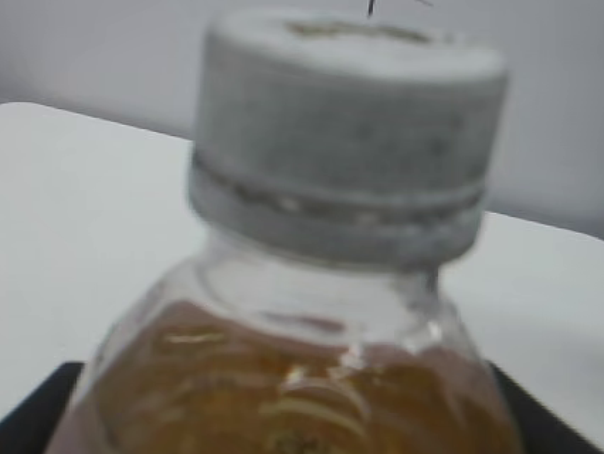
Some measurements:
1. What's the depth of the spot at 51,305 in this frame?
about 0.350 m
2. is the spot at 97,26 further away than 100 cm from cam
no
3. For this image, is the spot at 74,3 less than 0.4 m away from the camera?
no
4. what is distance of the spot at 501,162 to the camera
about 0.586 m
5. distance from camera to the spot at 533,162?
about 0.580 m
